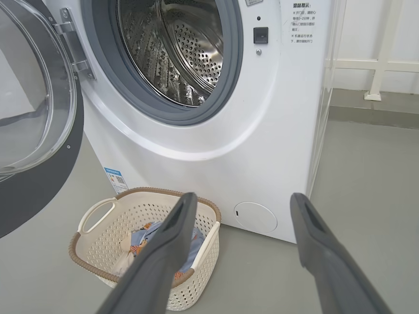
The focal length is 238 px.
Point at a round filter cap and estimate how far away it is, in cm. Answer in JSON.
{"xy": [255, 216], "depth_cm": 54.8}
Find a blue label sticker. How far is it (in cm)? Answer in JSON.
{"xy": [116, 178], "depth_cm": 69.4}
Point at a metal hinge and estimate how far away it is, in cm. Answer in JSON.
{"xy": [73, 47], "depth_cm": 46.3}
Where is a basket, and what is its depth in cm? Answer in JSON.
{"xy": [91, 249], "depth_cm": 50.3}
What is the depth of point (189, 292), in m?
0.404
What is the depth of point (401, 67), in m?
0.936
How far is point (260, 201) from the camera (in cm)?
50.9
